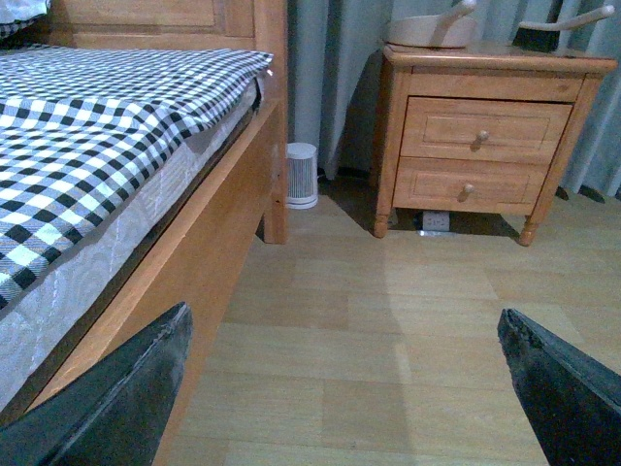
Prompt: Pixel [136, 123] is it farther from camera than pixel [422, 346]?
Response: No.

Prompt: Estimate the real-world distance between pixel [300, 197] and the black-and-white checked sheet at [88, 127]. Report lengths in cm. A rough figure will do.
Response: 92

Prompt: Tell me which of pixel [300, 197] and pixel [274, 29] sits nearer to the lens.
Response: pixel [274, 29]

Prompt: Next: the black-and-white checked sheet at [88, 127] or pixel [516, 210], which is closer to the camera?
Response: black-and-white checked sheet at [88, 127]

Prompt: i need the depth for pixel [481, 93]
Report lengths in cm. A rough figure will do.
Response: 91

